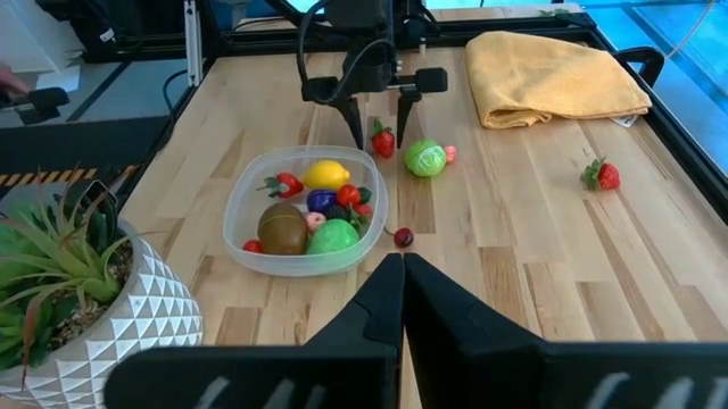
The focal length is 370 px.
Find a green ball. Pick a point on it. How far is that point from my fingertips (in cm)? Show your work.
Where the fingertips would meet: pixel (407, 268), depth ≈ 10.9 cm
Green ball: pixel (425, 152), depth ≈ 45.1 cm
Ahead = object depth − fingertip depth = 45.1 − 10.9 = 34.2 cm
Right of the fingertips ≈ 5.6 cm
Down from the fingertips ≈ -8.3 cm
Total distance = √(ahead² + right² + down²) = √(34.2² + 5.6² + (-8.3)²) = 35.6 cm
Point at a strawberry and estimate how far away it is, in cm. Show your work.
Position in the image: (600, 175)
Opposite edges: (599, 159), (601, 189)
Span in the image = √((601 − 599)² + (189 − 159)²) = 30 px
True span ≈ 3.6 cm
Depth = focal length × true span ÷ span in the image = 370 × 3.6 ÷ 30 = 44.4 cm
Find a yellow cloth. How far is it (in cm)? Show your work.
Position in the image: (542, 77)
Opposite edges: (470, 82), (622, 67)
Span in the image = √((622 − 470)² + (82 − 67)²) = 153 px
True span ≈ 22.9 cm
Depth = focal length × true span ÷ span in the image = 370 × 22.9 ÷ 153 = 55.4 cm
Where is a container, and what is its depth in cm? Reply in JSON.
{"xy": [291, 159], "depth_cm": 50.2}
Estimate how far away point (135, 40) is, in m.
0.756
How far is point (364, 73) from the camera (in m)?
0.408
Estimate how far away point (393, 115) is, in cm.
56.9
